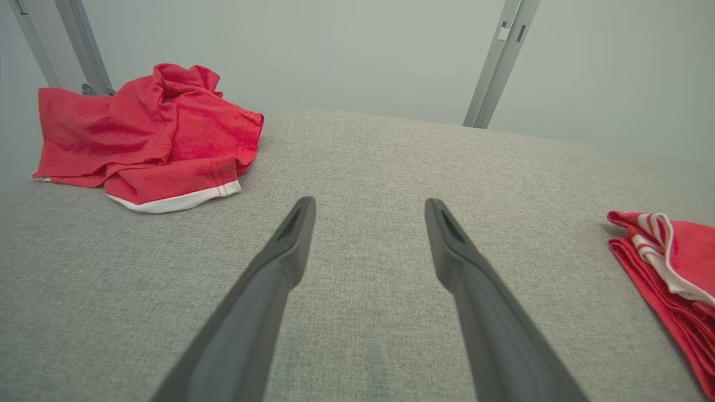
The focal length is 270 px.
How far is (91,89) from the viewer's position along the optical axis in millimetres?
719

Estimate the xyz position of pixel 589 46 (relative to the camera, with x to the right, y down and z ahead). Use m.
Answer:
(0.546, -0.344, 0.614)

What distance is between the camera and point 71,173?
246 mm

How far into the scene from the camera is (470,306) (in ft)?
0.221

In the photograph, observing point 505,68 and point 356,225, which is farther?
point 505,68

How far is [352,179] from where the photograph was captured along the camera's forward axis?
272 mm

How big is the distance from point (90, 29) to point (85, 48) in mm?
50

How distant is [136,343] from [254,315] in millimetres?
141

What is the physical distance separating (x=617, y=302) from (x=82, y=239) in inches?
15.79

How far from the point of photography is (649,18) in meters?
0.565

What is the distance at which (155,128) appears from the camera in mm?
251

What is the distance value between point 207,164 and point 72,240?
0.363ft

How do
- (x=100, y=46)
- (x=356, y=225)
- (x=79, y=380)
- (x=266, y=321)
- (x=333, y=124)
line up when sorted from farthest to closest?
1. (x=100, y=46)
2. (x=333, y=124)
3. (x=356, y=225)
4. (x=79, y=380)
5. (x=266, y=321)

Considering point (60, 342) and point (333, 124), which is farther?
point (333, 124)

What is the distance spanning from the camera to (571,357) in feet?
0.538

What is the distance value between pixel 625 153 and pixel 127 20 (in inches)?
42.14

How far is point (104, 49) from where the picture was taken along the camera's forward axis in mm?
659

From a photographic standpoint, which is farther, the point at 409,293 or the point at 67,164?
the point at 67,164

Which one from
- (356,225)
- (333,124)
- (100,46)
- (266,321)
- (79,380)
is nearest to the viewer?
(266,321)

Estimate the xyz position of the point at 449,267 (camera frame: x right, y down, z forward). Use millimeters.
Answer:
(27, 22, 80)

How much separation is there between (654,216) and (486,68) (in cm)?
55.5

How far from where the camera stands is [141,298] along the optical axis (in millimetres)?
166

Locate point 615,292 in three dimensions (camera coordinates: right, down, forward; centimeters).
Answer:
(19.9, 7.7, 20.0)
